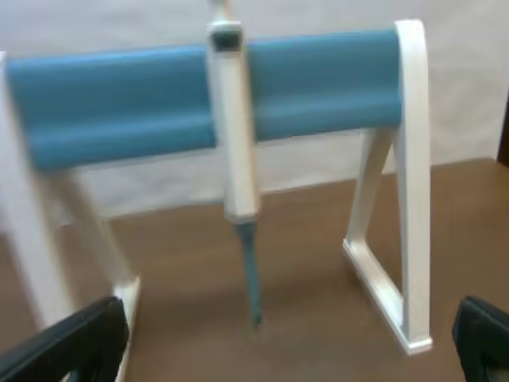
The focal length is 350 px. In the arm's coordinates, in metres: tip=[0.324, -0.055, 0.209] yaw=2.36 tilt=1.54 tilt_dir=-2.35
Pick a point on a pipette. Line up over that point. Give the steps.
Pipette: pixel (233, 139)
Where the gripper would land: below the image
Offset right in the image ≈ -0.040 m
Offset up in the image ≈ 0.145 m
Image right, in the arm's axes = (cos(yaw), sin(yaw)) = (cos(2.36), sin(2.36)) = (-0.710, 0.704)
Image up, in the arm's axes = (-sin(yaw), cos(yaw)) = (-0.704, -0.710)
Move = offset right * image right + offset up * image up = -0.040 * (-0.710, 0.704) + 0.145 * (-0.704, -0.710) = (-0.074, -0.131) m
Goal = tip + move = (0.324, -0.055) + (-0.074, -0.131) = (0.250, -0.186) m
Length of the move = sqrt((-0.074)^2 + (-0.131)^2) = 0.150 m
Lined up already (within 0.02 m)? 0.150 >= 0.02, so no
